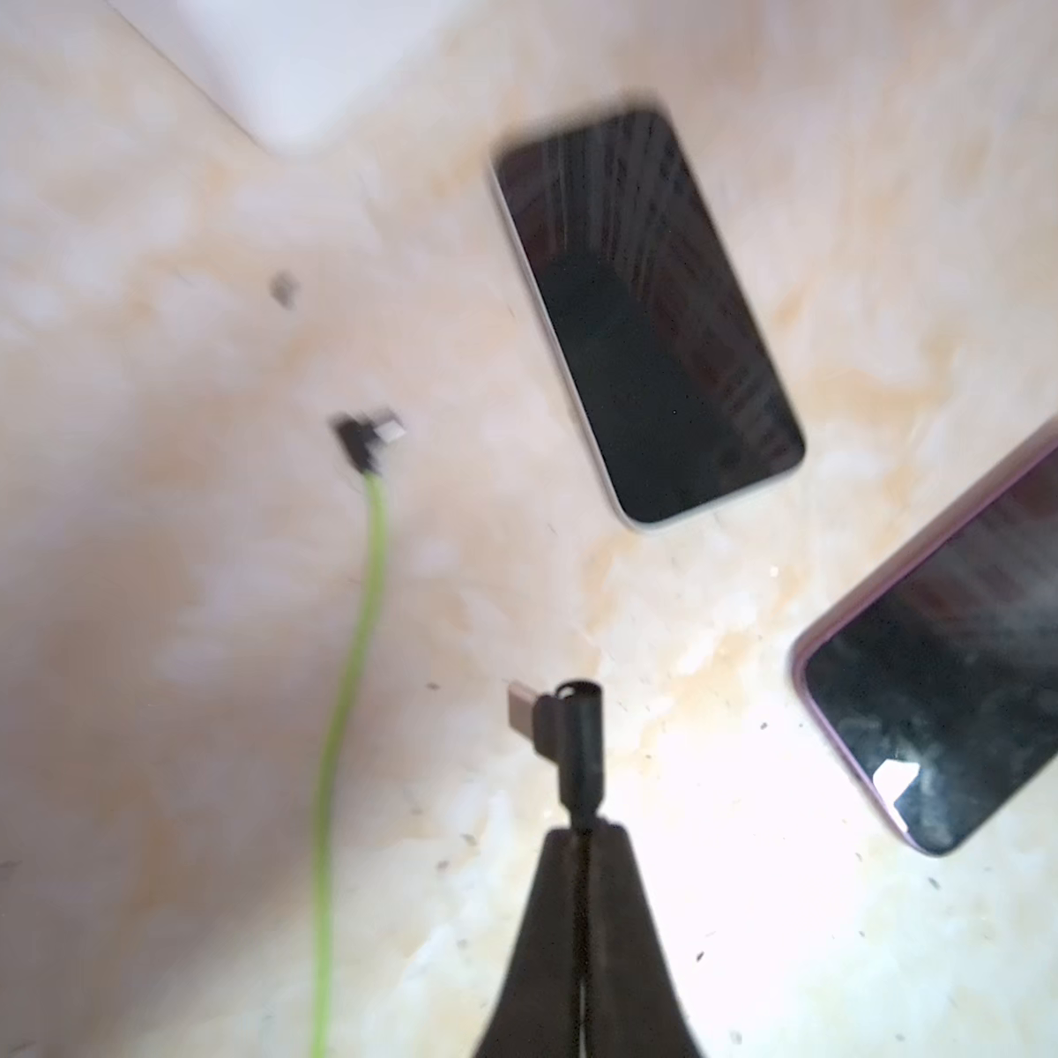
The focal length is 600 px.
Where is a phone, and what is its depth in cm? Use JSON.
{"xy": [692, 431], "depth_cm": 20.7}
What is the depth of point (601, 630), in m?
0.20
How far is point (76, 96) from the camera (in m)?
0.23
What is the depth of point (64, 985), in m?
0.17
